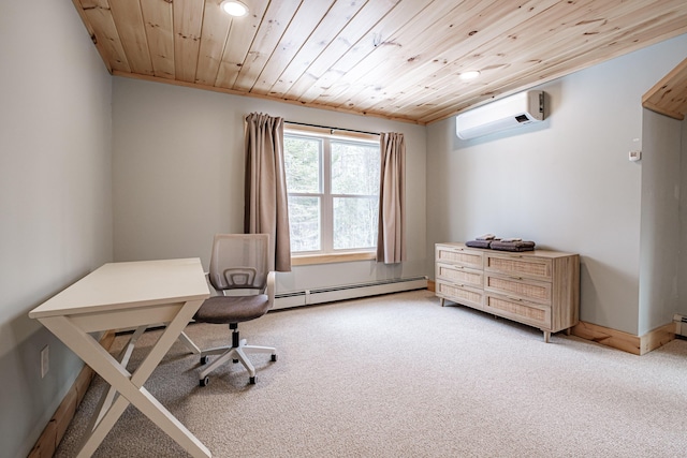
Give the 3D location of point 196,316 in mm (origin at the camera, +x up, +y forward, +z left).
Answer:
(-563, 2076, 937)

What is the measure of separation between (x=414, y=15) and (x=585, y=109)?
184 cm

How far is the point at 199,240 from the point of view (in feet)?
10.8

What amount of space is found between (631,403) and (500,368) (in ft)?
2.26

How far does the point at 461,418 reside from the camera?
1.71 m

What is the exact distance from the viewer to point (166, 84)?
10.3 ft

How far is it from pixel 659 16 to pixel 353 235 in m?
3.20

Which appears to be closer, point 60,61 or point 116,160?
point 60,61

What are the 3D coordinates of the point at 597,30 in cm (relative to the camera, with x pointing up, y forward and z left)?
(138, 225, -176)

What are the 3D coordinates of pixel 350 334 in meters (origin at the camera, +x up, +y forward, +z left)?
(-0.95, 2.95, -0.06)

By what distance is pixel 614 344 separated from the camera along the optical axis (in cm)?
264

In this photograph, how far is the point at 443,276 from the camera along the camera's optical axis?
375cm

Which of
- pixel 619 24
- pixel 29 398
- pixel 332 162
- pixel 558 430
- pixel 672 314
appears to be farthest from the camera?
pixel 332 162

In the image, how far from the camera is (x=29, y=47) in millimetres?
1413

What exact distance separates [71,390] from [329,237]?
8.91ft

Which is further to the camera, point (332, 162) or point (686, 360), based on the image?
point (332, 162)

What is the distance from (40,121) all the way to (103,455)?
5.08 feet

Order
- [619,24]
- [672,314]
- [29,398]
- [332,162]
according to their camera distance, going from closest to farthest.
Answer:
1. [29,398]
2. [619,24]
3. [672,314]
4. [332,162]

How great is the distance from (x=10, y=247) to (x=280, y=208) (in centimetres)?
237

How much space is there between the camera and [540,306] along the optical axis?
277 cm

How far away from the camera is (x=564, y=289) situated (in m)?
2.74

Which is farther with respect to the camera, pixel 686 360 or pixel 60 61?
pixel 686 360

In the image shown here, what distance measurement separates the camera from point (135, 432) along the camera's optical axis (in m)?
1.61
